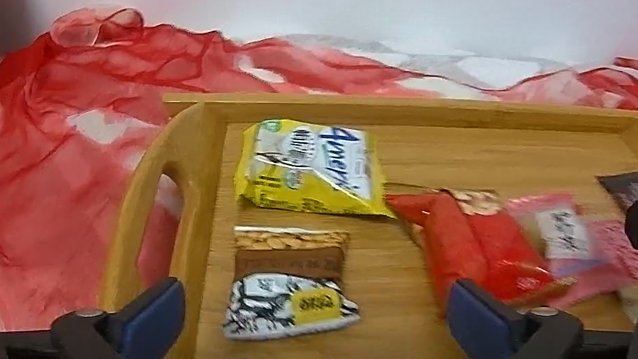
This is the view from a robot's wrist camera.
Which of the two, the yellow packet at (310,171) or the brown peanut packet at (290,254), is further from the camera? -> yellow packet
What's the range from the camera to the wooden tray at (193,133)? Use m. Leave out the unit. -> 0.294
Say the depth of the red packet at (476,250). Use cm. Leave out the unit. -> 20.6
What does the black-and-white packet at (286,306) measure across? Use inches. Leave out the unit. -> 1.8
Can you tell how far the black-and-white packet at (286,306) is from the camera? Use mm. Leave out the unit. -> 200
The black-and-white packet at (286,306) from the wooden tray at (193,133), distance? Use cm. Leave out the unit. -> 13.4
